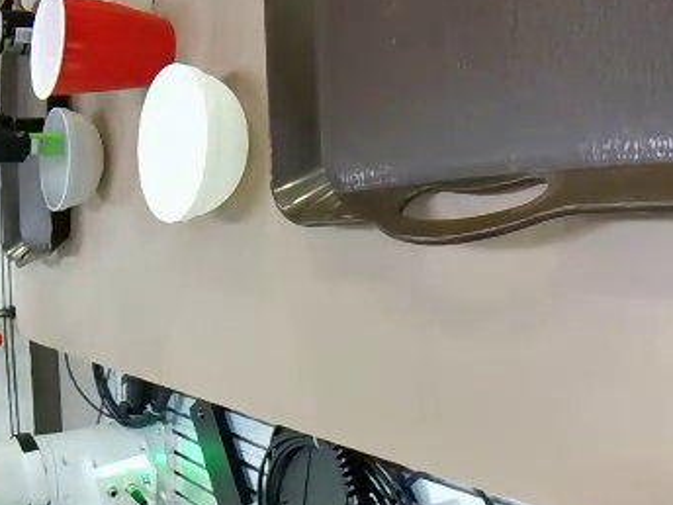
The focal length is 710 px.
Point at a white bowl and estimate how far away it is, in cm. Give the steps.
Position in the image: (194, 130)
Edge pixels: (192, 67), (192, 216)
Span in the image = 216 - 67 = 149 px
Actual span: about 10.1 cm
Distance = focal length * actual span / span in the image = 710 * 10.1 / 149 = 48.1 cm
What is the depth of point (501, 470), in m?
0.322
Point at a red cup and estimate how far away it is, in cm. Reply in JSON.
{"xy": [94, 45], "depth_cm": 52.6}
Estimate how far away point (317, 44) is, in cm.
40.1
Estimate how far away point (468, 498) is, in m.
0.533
